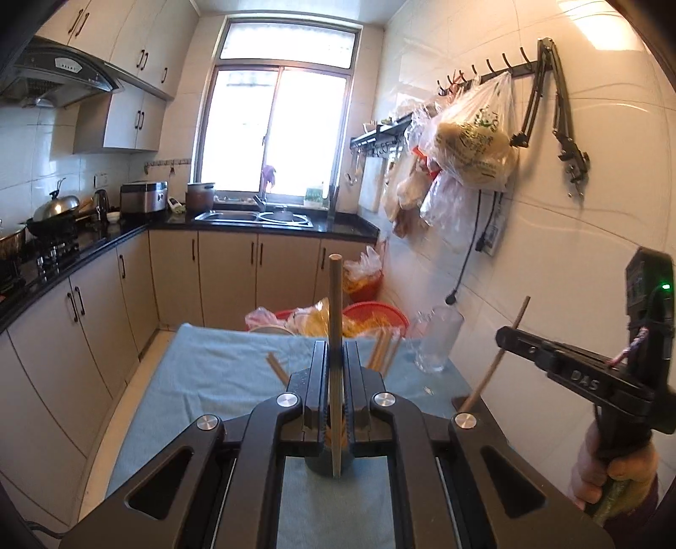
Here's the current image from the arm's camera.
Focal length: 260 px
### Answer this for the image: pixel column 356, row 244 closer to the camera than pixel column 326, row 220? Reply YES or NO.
YES

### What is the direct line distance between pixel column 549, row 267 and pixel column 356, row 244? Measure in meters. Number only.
1.19

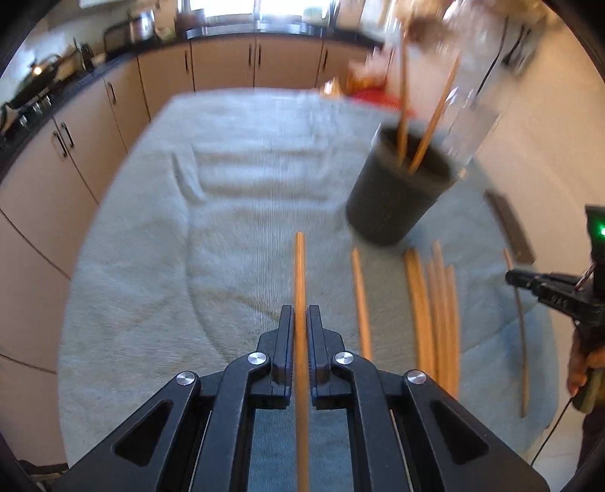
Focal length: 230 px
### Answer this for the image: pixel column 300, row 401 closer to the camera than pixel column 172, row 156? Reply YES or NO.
YES

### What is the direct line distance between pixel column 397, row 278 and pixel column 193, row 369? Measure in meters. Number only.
0.21

